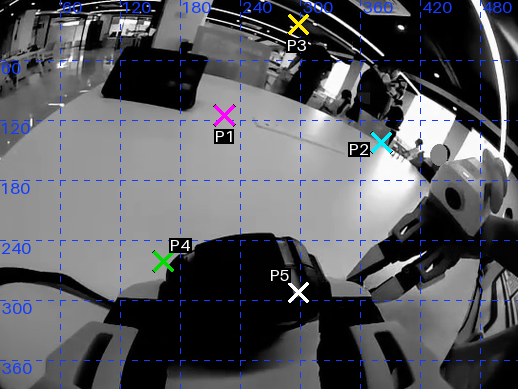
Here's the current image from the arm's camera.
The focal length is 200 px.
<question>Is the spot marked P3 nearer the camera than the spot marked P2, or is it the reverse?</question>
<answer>The spot marked P2</answer>
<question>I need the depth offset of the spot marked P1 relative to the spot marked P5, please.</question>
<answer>38 cm</answer>
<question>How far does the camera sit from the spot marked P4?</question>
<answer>15 cm</answer>
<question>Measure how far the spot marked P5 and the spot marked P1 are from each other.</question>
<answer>45 cm</answer>
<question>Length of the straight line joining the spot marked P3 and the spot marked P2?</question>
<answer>502 cm</answer>
